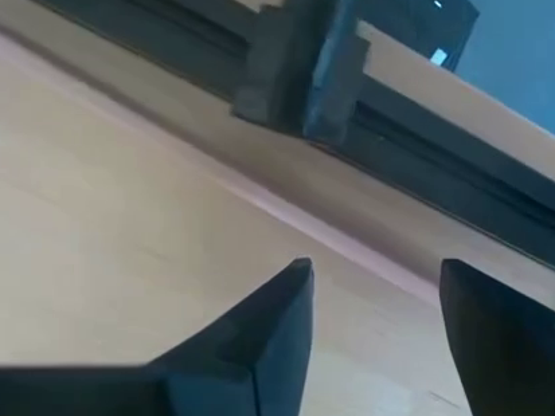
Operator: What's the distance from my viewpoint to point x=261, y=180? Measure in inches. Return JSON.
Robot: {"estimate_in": 5.2}
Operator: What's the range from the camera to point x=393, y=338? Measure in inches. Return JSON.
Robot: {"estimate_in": 5.4}
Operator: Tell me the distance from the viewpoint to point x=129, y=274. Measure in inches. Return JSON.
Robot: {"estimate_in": 5.2}
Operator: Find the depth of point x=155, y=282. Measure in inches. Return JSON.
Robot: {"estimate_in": 5.2}
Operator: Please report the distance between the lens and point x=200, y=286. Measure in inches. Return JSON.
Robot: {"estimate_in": 5.2}
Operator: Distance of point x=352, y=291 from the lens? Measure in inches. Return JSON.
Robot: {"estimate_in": 5.3}
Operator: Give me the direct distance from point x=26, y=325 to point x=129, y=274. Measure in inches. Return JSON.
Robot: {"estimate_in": 1.2}
